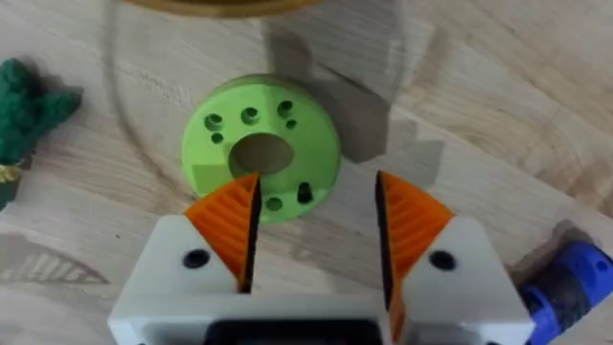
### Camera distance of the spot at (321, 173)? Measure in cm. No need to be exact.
20 cm.

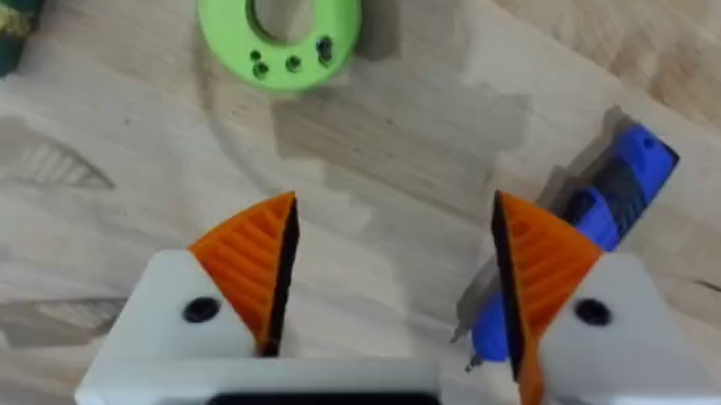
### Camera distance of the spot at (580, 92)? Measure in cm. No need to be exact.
31 cm.

